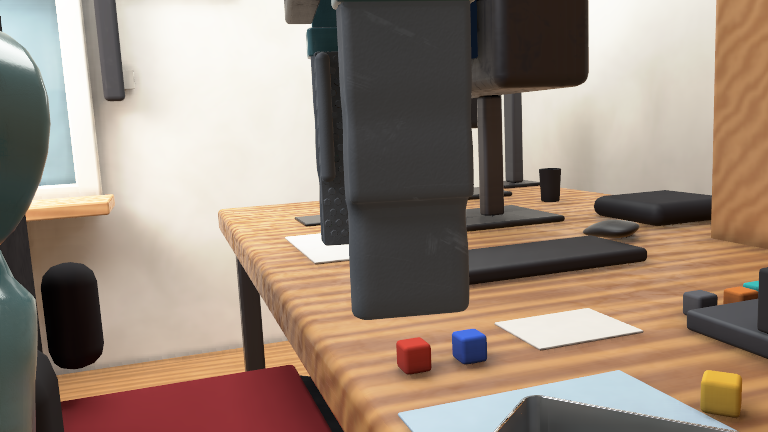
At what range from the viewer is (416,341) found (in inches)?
25.30

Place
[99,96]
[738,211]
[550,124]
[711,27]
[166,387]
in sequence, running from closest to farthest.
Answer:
[166,387]
[738,211]
[711,27]
[550,124]
[99,96]

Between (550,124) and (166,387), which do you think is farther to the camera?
(550,124)

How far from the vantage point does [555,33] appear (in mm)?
1191

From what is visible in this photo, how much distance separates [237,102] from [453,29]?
2.916 m

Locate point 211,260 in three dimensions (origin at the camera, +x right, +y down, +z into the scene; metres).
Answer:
(-0.783, 0.202, 2.993)

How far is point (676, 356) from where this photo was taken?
0.646 meters

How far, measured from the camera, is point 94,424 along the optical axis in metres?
0.939

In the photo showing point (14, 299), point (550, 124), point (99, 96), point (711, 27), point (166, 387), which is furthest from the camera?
point (99, 96)

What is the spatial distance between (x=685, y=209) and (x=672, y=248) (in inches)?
10.12

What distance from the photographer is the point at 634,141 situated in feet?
6.735

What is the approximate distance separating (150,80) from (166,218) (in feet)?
1.964

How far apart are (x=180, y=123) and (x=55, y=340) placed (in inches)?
79.19

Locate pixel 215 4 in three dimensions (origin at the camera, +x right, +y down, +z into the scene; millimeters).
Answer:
(-733, -920, 2869)

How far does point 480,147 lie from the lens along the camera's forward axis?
1.519m

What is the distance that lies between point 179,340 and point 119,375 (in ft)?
0.966

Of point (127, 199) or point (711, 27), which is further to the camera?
point (127, 199)

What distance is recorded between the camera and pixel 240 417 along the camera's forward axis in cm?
93.8

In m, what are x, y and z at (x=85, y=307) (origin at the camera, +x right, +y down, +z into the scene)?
(-0.456, 0.140, 1.006)

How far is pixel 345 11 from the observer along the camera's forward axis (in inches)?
5.64

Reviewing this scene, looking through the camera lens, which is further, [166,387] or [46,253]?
[46,253]

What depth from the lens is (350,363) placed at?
670 millimetres

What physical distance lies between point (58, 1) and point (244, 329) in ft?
5.149
